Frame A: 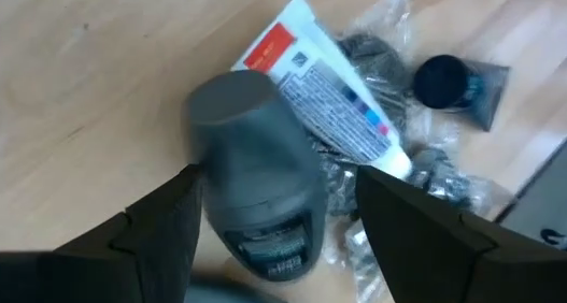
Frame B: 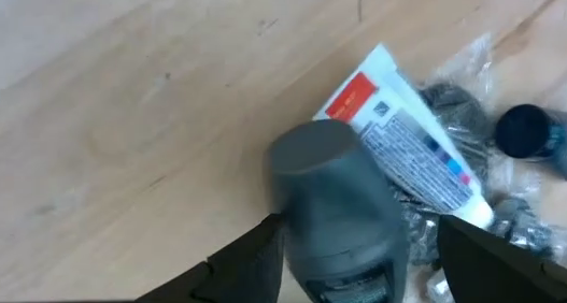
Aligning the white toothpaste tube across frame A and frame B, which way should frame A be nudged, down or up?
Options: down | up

down

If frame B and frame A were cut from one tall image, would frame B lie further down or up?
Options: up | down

up

